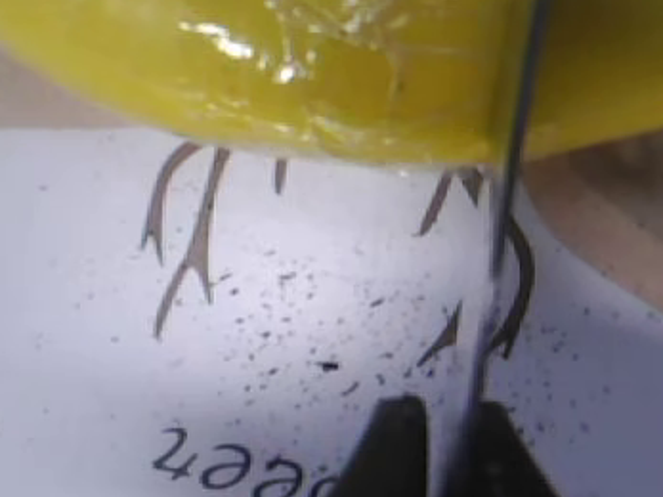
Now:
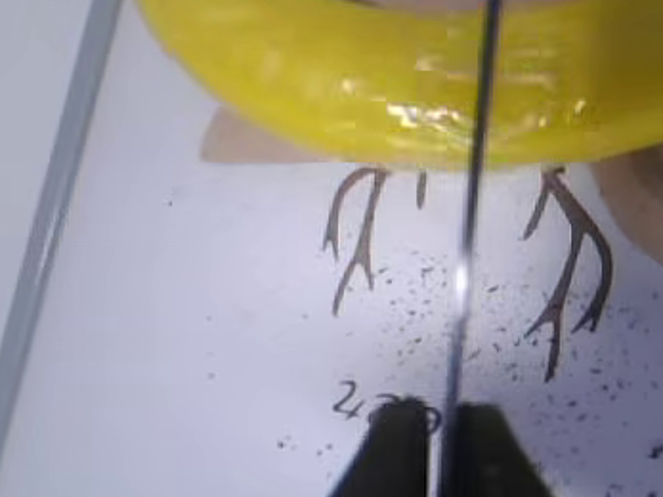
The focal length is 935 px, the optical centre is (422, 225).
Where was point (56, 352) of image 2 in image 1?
out of view
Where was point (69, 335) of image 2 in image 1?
out of view
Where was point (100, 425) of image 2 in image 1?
out of view
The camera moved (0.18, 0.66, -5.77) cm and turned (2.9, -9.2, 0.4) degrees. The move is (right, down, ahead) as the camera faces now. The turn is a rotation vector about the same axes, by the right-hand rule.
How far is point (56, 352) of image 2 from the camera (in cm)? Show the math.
In image 1: out of view, so can't triangulate
Estimated depth: about 24.0 cm
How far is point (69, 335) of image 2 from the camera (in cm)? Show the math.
In image 1: out of view, so can't triangulate
Estimated depth: about 23.9 cm
